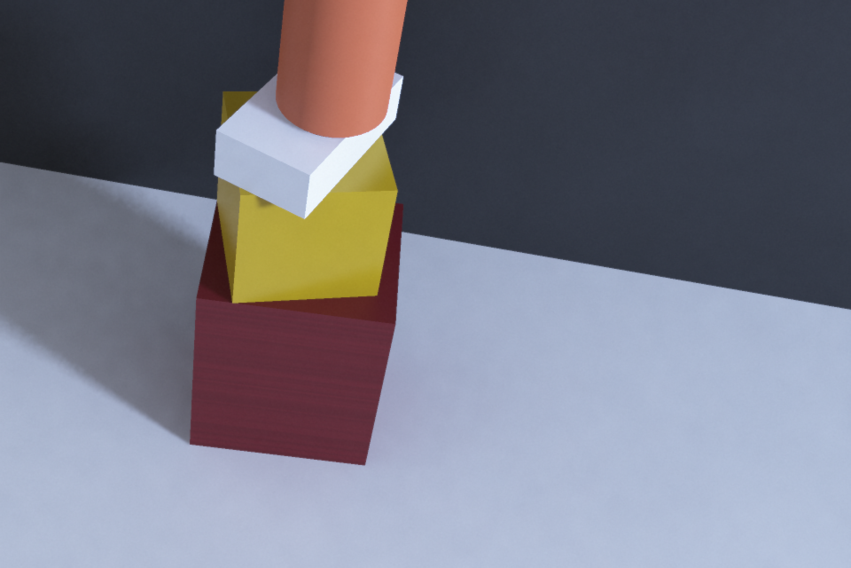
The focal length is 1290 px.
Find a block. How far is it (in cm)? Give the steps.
Location: (291, 365)
Opposite edges: (195, 322), (392, 335)
Apparent size = √((392 − 195)² + (335 − 322)²) = 197 px
True size ≈ 6.9 cm
Distance from the camera = focal length × true size ÷ apparent size = 1290 × 6.9 ÷ 197 = 45.2 cm
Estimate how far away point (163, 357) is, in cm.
52.5
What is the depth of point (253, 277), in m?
0.431
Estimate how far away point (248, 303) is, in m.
0.439
